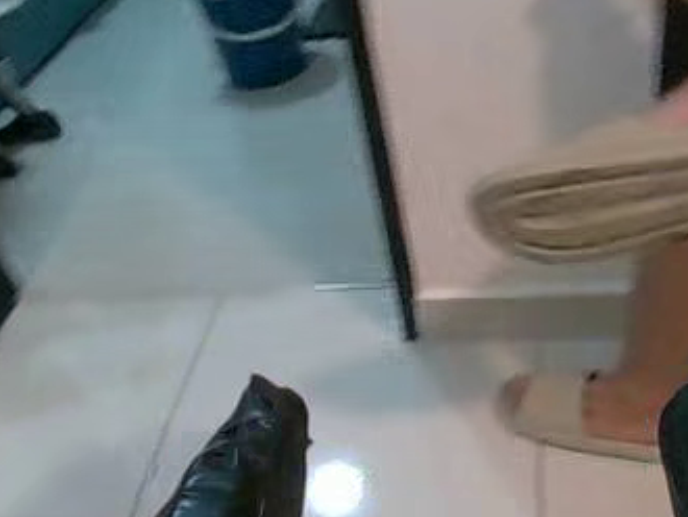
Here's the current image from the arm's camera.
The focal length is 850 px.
The offset in depth of pixel (493, 447) relative to pixel (674, 203) is 16.3 inches.
Measured from the camera, pixel (626, 422) is 38.5 inches away.
Measured from the camera, the closer of pixel (207, 482) and pixel (576, 209) is pixel (207, 482).
From the lens, pixel (211, 328) is about 51.1 inches away.
The depth of pixel (524, 503) is 38.4 inches.
The Euclidean distance from pixel (674, 203) to pixel (626, 422) measures 16.8 inches.
The 3D distance between pixel (524, 503) and pixel (576, 209) comes to 18.4 inches.
